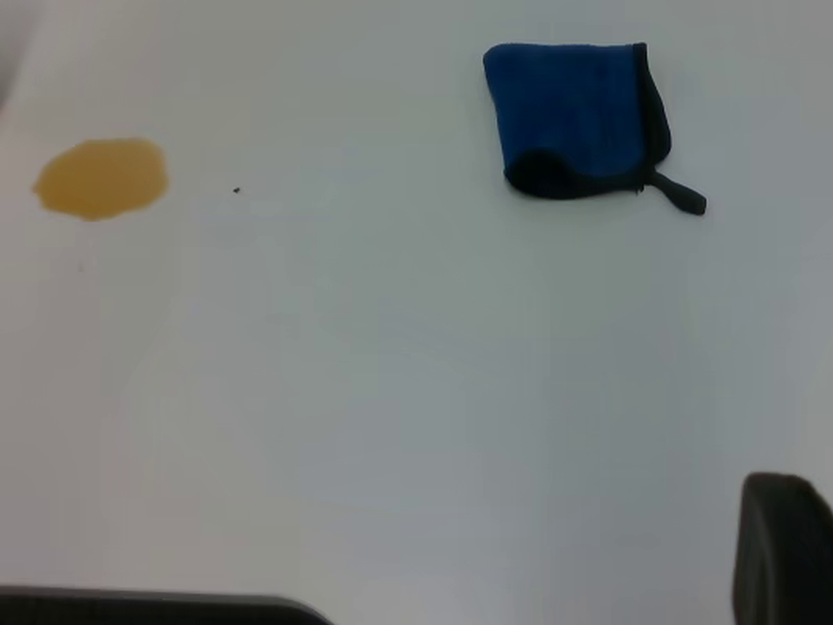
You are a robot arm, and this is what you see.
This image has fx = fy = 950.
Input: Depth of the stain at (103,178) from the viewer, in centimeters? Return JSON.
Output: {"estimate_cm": 59.7}
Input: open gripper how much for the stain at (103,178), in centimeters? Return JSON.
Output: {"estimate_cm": 7.9}
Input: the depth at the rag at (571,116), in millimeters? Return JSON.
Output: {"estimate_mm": 605}
